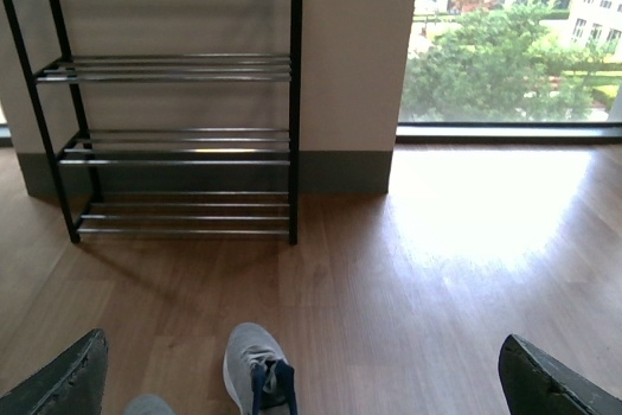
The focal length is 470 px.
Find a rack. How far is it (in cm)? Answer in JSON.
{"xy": [254, 210], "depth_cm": 120.7}
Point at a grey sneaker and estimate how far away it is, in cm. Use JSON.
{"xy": [258, 376], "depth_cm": 60.5}
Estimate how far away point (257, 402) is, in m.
0.590
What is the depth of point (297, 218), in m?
1.157
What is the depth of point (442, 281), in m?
0.948
